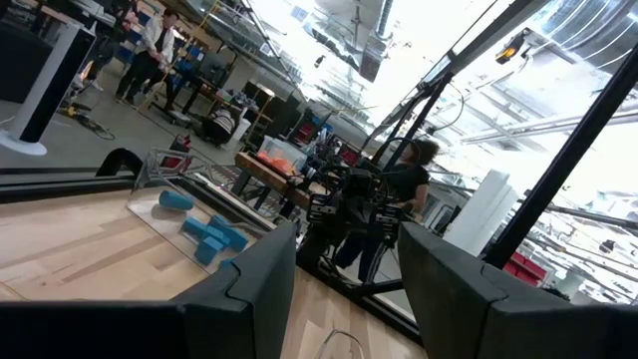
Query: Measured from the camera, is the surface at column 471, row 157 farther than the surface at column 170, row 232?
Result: yes
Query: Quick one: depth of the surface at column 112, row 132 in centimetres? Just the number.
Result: 348
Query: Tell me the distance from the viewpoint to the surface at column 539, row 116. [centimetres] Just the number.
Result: 400
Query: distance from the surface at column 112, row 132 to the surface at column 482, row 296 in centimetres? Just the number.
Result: 416
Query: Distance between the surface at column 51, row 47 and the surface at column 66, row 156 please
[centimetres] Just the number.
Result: 109
